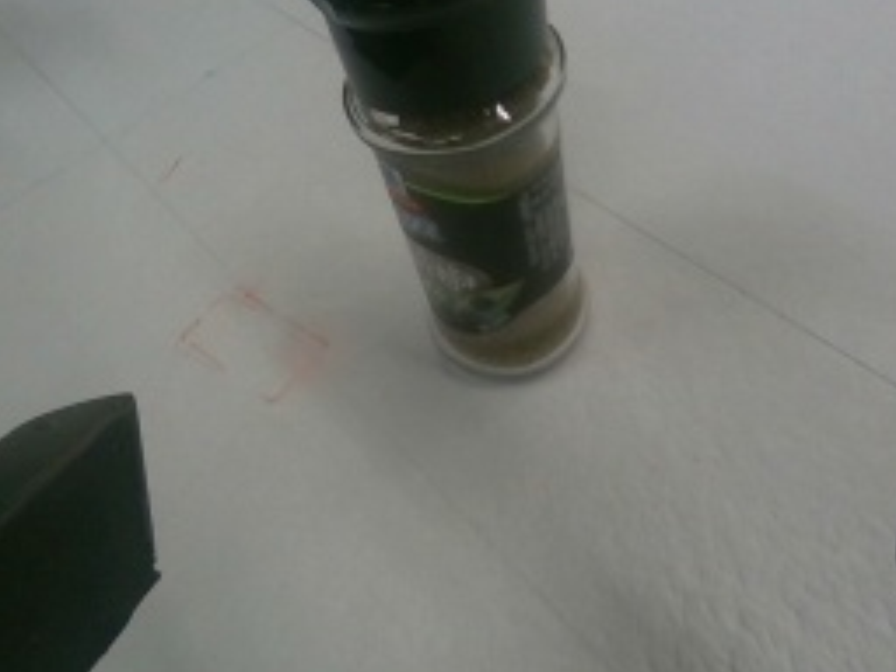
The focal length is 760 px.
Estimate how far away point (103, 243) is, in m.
0.259
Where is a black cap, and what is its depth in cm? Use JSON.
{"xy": [435, 15], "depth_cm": 11.5}
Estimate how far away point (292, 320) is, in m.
0.223
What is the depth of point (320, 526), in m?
0.183
